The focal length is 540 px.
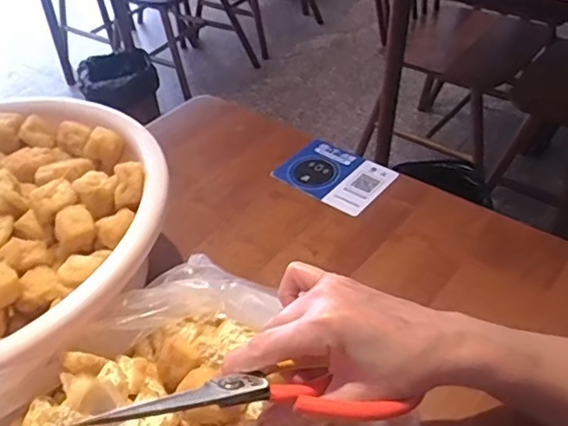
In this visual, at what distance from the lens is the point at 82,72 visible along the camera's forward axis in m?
2.112

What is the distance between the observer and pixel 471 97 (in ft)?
5.597

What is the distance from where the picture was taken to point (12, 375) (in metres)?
0.336

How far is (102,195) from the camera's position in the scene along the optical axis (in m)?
0.459

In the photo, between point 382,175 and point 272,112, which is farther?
point 272,112

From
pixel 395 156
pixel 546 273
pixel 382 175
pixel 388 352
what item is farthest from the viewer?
pixel 395 156

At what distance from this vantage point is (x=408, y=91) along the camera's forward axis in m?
2.272

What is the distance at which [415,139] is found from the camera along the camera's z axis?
66.73 inches

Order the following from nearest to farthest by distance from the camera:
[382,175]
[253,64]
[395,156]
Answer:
[382,175], [395,156], [253,64]

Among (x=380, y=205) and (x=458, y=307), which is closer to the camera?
(x=458, y=307)

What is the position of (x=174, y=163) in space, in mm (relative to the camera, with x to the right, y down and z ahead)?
(-135, -61, 671)

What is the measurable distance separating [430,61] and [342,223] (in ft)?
3.574

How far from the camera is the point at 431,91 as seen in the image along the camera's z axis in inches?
80.21

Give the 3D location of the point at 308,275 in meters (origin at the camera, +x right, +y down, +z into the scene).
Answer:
(0.017, 0.043, 0.372)

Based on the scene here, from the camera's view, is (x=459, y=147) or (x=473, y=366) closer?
(x=473, y=366)

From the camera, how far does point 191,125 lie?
74.8 cm

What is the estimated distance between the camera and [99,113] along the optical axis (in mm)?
547

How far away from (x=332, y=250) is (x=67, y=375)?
280 mm

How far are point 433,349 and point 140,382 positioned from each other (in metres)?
0.192

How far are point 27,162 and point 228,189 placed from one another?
0.219 metres

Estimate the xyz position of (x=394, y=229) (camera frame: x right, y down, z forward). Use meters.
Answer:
(0.114, 0.017, 0.560)

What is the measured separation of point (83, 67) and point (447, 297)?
6.394 feet

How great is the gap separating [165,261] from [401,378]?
0.335 m
